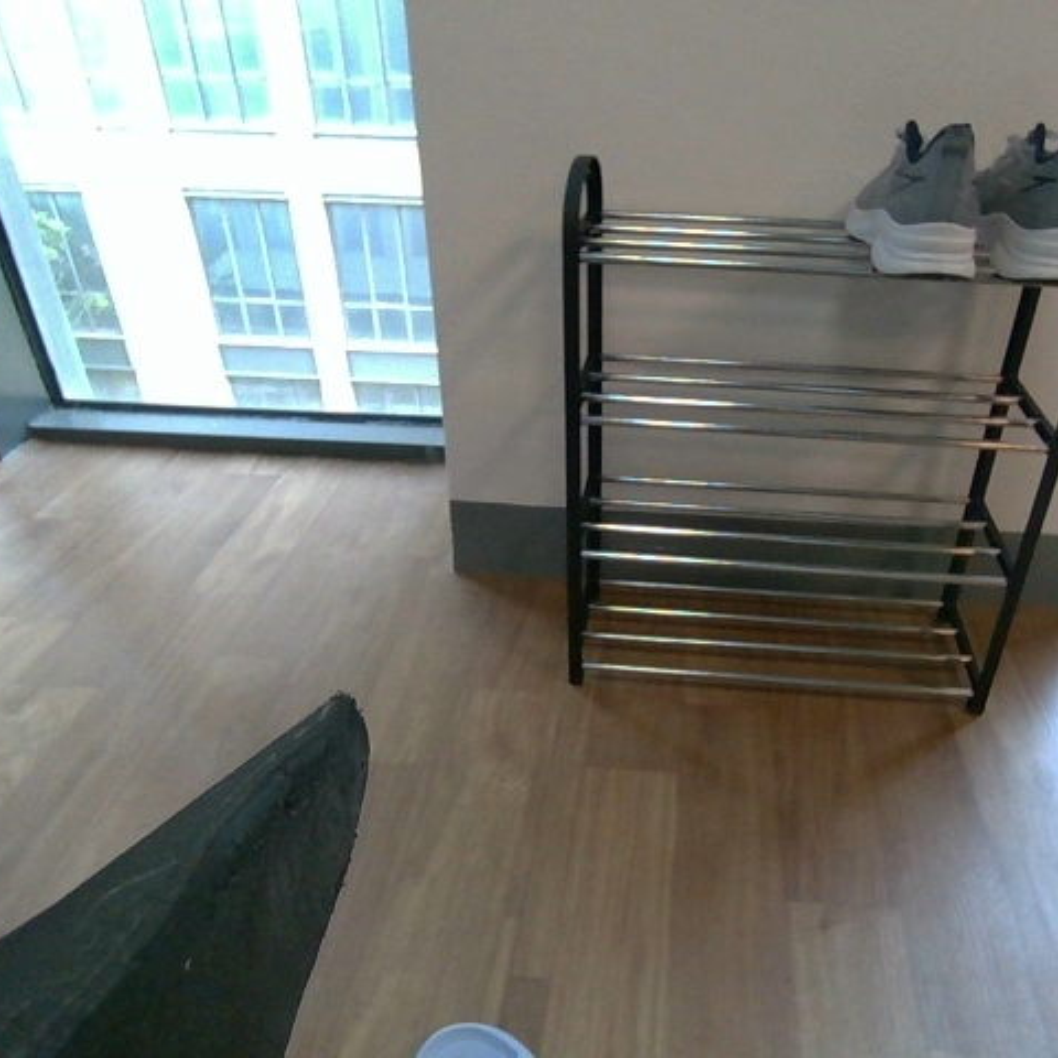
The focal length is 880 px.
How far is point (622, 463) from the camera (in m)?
1.135
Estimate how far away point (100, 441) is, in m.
1.512
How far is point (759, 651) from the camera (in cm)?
105.2
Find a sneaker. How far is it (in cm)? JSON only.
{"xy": [913, 210], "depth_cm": 72.9}
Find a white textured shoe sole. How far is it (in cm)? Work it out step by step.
Position in the image: (933, 247)
Endpoints: (864, 240), (973, 249)
Size in the image = sqrt((973 - 864)^2 + (249 - 240)^2) = 109 px
Real size: about 9.5 cm
Distance = focal length * real size / size in the image = 880 * 9.5 / 109 = 76.7 cm
